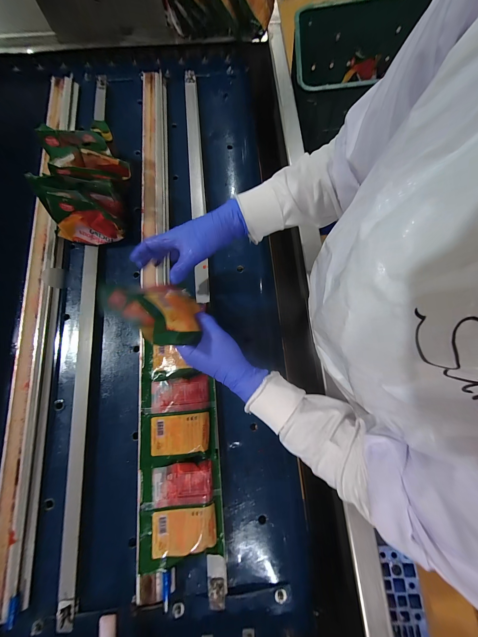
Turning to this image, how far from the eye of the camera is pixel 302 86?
67.6 centimetres

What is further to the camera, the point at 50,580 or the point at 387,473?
the point at 50,580

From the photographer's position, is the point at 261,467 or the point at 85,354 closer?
the point at 261,467

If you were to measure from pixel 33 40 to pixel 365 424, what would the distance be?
1170 mm

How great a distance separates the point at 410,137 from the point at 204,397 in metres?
0.412

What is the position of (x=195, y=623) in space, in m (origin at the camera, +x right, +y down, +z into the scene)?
(-0.069, 0.486, 0.366)

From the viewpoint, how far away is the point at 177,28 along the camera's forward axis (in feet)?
1.964

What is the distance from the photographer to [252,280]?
509 millimetres

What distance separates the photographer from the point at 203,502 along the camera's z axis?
37.5 cm

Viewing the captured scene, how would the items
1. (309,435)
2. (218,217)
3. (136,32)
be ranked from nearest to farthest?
(309,435)
(218,217)
(136,32)

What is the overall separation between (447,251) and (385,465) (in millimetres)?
210

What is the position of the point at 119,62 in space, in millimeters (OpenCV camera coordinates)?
(-329, -704, 631)

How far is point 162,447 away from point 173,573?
194 millimetres

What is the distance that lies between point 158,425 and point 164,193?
0.487 metres

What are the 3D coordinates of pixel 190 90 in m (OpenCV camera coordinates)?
(-0.133, -0.620, 0.625)

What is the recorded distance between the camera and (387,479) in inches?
8.57

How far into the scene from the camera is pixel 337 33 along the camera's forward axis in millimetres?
785

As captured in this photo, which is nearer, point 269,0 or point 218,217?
point 218,217

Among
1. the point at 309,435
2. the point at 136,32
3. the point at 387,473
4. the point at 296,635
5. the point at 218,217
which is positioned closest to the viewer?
the point at 387,473

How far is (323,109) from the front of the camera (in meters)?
0.727

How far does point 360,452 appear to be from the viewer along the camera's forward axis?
24.3cm

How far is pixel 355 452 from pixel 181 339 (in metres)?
0.227

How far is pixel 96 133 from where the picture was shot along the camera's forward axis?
0.442 metres
